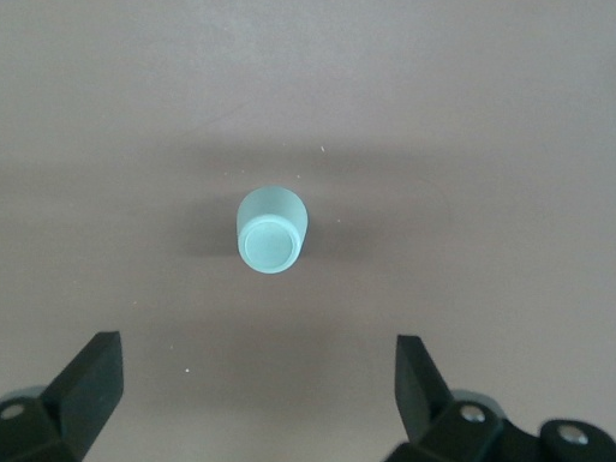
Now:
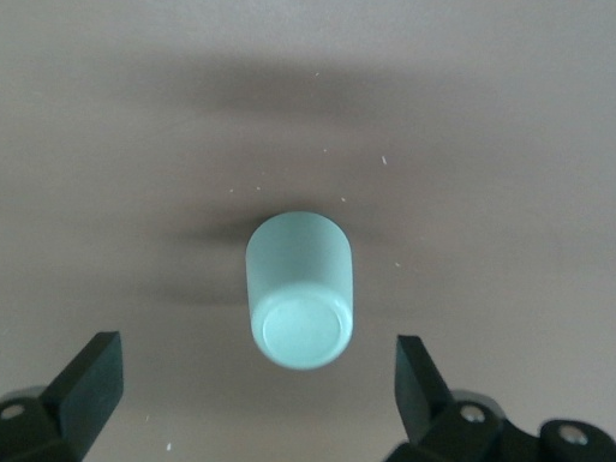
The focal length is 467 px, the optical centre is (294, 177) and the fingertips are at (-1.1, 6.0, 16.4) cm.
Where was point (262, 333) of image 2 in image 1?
[244, 246]
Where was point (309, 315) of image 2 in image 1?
[273, 235]
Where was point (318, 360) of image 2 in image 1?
[280, 267]
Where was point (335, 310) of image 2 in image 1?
[290, 233]
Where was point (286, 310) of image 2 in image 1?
[258, 231]
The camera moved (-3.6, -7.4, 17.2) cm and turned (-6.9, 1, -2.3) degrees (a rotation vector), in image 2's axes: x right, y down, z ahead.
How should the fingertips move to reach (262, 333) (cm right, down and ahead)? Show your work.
Same point in image 1: (244, 246)
Lens distortion: small
With the camera's turn undone = (244, 246) rotated by (6.9, -1, 2.3) degrees = (235, 187)
Parallax in y = 187 − 333 = -146 px
Pixels from centre = 187 − 177 = 10 px
Depth = (focal length × move down − pixels from centre × move ahead) / parallax = (467 × (-7.4) − 10 × 17.2) / (-146) = (-3455.8 − 172) / (-146) = -3627.8 / (-146) = 24.8 cm
Right of the camera = (x − centre x) × depth / focal length = (262 − 294) × 24.8 / 467 = -1.7 cm
Down from the camera = (y − centre y) × depth / focal length = (333 − 177) × 24.8 / 467 = 8.3 cm
Offset = (right, down, depth) − fingertips = (-1.7, 8.3, 24.8) − (-1.1, 6.0, 16.4) = (-0.6, 2.3, 8.4) cm
Would the fingertips close on that exact spot? no
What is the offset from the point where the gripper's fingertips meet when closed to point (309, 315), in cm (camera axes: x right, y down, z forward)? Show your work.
Same point in image 1: (273, 235)
Lens distortion: small
With the camera's turn undone = (273, 235) rotated by (6.9, -1, 2.3) degrees = (264, 177)
Parallax in y = 177 − 315 = -138 px
Pixels from centre = 177 − 177 = 0 px
Depth = (focal length × move down − pixels from centre × move ahead) / parallax = (467 × (-7.4) − 0 × 17.2) / (-138) = (-3455.8 − 0) / (-138) = -3455.8 / (-138) = 25.0 cm
Right of the camera = (x − centre x) × depth / focal length = (309 − 294) × 25.0 / 467 = 0.8 cm
Down from the camera = (y − centre y) × depth / focal length = (315 − 177) × 25.0 / 467 = 7.4 cm
Offset = (right, down, depth) − fingertips = (0.8, 7.4, 25.0) − (-1.1, 6.0, 16.4) = (1.9, 1.4, 8.6) cm
Would the fingertips close on that exact spot? no
